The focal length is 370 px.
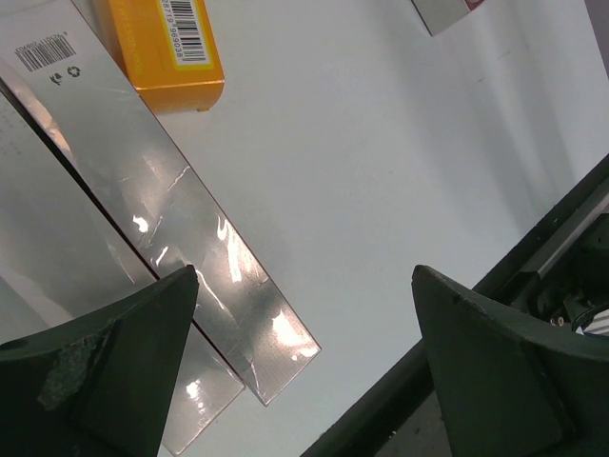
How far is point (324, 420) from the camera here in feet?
0.845

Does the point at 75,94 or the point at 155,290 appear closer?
the point at 155,290

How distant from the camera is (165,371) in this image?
11.7cm

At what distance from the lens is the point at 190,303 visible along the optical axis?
143mm

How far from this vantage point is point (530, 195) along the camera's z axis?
397mm

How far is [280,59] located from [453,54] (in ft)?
0.616

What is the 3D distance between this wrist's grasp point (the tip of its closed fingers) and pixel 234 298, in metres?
0.042

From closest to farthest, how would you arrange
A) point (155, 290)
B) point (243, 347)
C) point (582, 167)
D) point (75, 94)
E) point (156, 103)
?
point (155, 290)
point (75, 94)
point (243, 347)
point (156, 103)
point (582, 167)

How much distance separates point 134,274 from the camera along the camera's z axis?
0.499 ft

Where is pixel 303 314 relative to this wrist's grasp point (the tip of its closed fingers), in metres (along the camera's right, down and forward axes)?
(-0.001, 0.039, 0.105)

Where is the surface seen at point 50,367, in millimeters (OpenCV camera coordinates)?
(-46, 24, 66)

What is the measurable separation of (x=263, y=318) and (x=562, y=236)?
0.399 meters

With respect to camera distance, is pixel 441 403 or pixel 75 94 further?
pixel 75 94

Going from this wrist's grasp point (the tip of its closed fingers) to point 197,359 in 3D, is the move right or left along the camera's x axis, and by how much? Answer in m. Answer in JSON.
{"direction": "left", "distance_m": 0.047}

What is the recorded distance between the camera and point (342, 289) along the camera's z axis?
0.890 ft

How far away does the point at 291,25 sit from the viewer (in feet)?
0.866

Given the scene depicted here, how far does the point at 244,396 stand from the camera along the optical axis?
0.231 m

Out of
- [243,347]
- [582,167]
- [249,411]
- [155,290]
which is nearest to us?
[155,290]

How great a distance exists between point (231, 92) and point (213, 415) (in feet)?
0.613

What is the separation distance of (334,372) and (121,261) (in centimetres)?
17.3

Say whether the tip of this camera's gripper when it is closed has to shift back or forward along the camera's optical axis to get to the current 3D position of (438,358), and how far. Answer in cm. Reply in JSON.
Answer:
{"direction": "back", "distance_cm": 2.8}

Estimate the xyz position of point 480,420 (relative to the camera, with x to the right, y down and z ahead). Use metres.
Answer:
(0.043, 0.048, 0.093)

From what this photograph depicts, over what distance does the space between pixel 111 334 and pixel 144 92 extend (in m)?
0.136

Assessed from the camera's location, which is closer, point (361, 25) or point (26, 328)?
point (26, 328)

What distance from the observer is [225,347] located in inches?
6.67

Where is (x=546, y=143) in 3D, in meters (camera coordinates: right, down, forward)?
(0.272, -0.100, 0.419)

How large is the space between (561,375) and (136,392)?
0.098m
